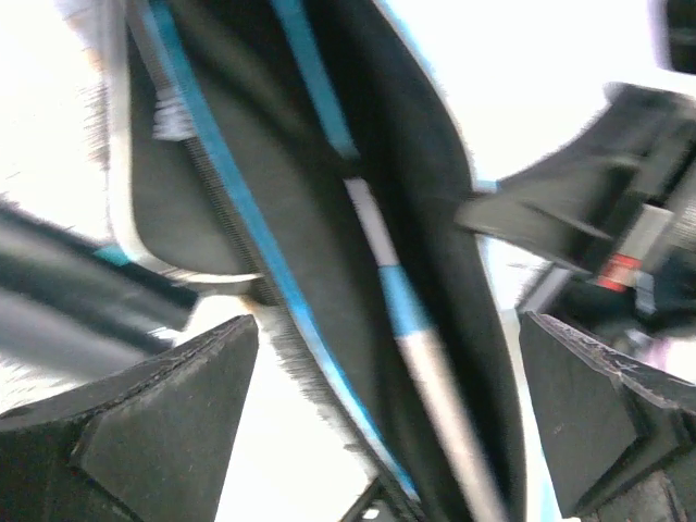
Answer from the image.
| pixel <298, 353> z distance from camera | 31.5 cm |
| Euclidean pixel <434, 168>–pixel <659, 230> | 12.3 cm |
| Euclidean distance pixel <165, 452> to pixel <463, 407> | 26.5 cm |
